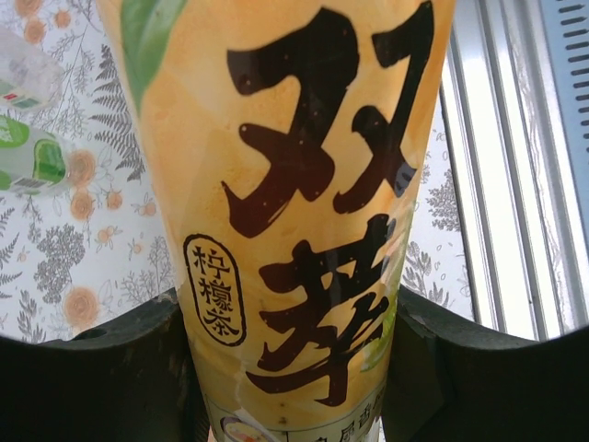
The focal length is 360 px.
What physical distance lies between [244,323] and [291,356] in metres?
0.01

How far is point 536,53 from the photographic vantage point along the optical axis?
0.31 meters

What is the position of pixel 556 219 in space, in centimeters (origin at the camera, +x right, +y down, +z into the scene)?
(21.9, -0.2, 29.4)

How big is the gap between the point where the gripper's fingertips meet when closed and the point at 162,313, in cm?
6.8

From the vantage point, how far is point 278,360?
7.1 cm

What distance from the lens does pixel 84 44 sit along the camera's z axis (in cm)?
39.6

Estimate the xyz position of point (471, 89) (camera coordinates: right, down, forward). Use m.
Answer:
(0.159, -0.116, 0.315)

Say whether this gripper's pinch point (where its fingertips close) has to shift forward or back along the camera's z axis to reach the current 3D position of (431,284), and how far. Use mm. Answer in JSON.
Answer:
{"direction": "forward", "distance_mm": 160}

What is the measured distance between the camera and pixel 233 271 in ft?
0.20

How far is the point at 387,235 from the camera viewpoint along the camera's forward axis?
6.6 cm

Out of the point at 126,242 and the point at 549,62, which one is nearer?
the point at 549,62

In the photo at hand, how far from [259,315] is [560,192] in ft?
1.07

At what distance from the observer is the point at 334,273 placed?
62 mm

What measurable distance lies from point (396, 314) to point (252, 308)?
4.5 centimetres

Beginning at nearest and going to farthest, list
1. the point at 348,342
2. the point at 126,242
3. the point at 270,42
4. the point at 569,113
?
the point at 270,42 < the point at 348,342 < the point at 569,113 < the point at 126,242

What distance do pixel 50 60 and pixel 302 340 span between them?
470mm

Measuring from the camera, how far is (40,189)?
356 millimetres

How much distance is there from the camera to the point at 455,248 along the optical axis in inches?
12.11

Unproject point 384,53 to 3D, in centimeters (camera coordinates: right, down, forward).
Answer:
(1.2, -2.2, 4.7)

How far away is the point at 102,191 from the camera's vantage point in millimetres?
378

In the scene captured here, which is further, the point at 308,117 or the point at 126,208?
the point at 126,208

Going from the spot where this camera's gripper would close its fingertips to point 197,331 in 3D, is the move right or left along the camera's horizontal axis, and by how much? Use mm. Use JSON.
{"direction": "left", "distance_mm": 22}

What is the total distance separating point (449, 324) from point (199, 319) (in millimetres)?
55

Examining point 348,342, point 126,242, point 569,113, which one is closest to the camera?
point 348,342

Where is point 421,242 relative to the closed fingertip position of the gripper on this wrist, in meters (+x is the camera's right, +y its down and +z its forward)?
(0.112, -0.001, 0.164)

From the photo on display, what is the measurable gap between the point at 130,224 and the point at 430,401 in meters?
0.36

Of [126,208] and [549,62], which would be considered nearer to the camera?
[549,62]
